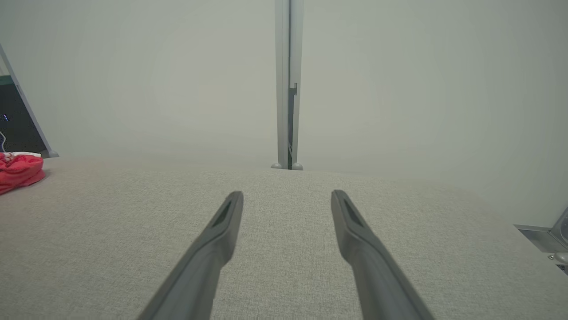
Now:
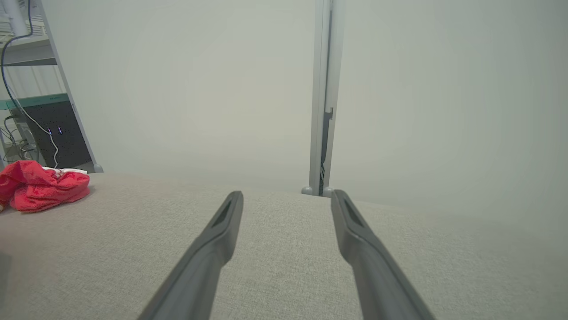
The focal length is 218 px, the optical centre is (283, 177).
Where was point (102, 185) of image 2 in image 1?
[59, 168]
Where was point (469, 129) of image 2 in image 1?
[421, 101]
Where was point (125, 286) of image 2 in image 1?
[90, 256]
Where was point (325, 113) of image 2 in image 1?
[290, 88]
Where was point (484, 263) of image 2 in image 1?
[424, 214]
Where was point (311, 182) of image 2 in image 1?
[280, 157]
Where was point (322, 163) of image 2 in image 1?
[289, 138]
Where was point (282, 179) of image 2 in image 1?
[251, 156]
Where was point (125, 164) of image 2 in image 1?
[83, 149]
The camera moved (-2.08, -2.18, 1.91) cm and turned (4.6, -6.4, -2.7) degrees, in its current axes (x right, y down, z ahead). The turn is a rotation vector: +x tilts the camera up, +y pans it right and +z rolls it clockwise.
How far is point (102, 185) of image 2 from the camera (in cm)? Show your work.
Match in image 1: (59, 168)
Lens distortion: too large to triangulate
Estimated depth ~ 49.0 cm
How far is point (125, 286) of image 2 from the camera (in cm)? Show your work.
Match in image 1: (90, 256)
Lens distortion: too large to triangulate
Estimated depth ~ 24.1 cm
